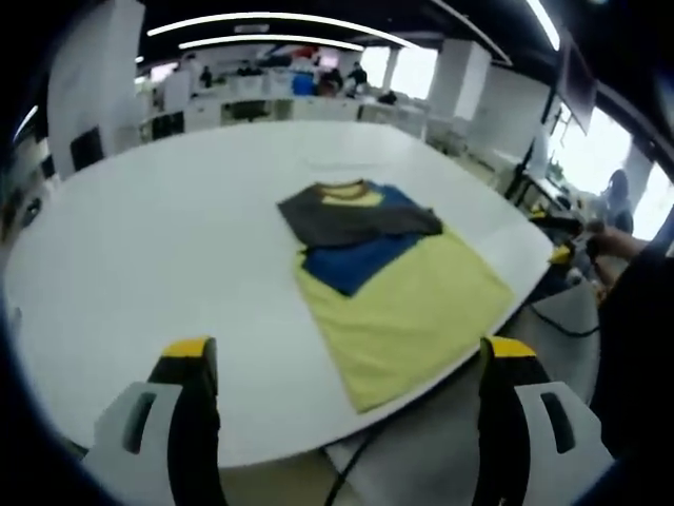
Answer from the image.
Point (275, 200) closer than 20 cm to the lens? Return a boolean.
False
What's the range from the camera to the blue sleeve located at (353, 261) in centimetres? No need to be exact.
34 cm.
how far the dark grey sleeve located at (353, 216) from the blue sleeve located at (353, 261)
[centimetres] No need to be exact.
12 cm.
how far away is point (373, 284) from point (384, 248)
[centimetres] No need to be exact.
8 cm.
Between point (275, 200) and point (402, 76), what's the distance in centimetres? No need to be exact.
604 cm.
